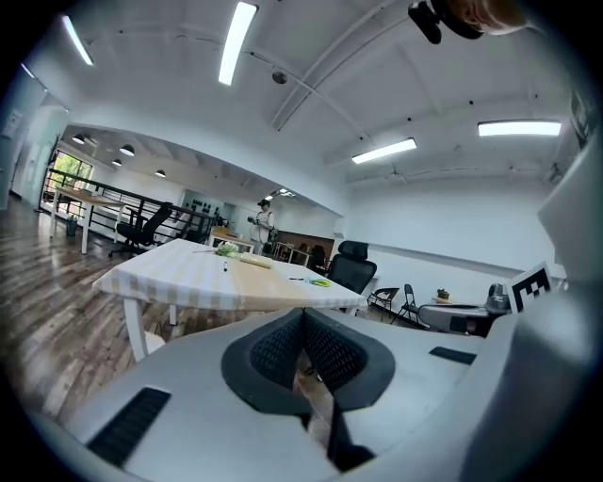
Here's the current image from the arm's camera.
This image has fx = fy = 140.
[INFO] farther object (point 421,242 | point 281,289): point 421,242
[INFO] point 181,180 rearward offset from point 394,272 (metres): 1.17
[INFO] point 299,227 z-depth (metres): 6.27
